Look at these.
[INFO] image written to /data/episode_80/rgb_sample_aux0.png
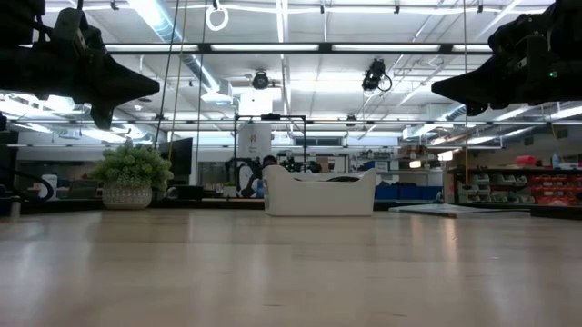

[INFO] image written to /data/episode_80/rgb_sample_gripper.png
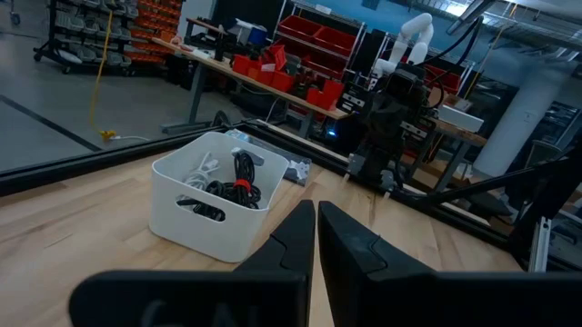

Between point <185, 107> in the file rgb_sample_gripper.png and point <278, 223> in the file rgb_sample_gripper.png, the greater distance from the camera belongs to point <185, 107> in the file rgb_sample_gripper.png.
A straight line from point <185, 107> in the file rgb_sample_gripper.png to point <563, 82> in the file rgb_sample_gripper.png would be 17 feet long.
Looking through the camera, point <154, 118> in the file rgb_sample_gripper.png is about 10 feet away.
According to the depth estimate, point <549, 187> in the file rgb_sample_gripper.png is 2 feet from the camera.
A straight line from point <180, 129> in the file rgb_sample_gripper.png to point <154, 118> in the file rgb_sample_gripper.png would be 1 foot long.
